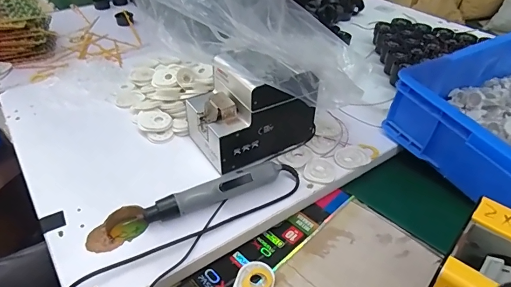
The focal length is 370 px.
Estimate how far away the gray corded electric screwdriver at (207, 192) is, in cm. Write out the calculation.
Edges: (140, 218), (281, 165)
Actual size across the view ≈ 21.9 cm
Size in the image = √((281 − 140)² + (218 − 165)²) = 151 px
Distance from the camera = focal length × actual size / size in the image = 370 × 21.9 / 151 = 53.7 cm
